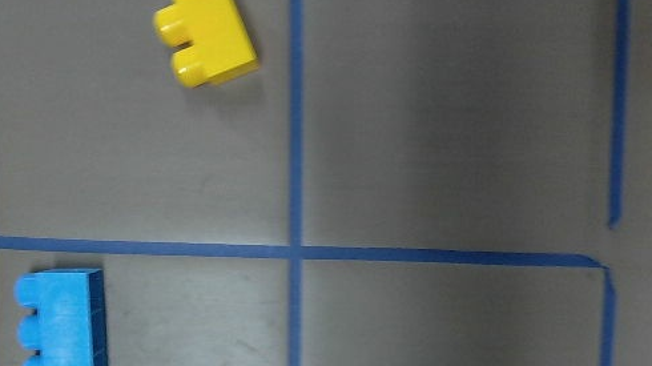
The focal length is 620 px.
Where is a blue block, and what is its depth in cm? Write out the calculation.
Location: (67, 329)
Opposite edges: (18, 336), (106, 332)
Size in pixels = √((106 - 18)² + (336 - 332)²) = 88 px
Physical size ≈ 6.3 cm
Depth = focal length × physical size / size in pixels = 620 × 6.3 / 88 = 44.4 cm
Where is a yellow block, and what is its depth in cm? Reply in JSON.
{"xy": [202, 19], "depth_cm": 42.8}
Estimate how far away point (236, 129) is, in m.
0.47
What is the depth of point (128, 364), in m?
0.49
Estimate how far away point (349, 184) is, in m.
0.47
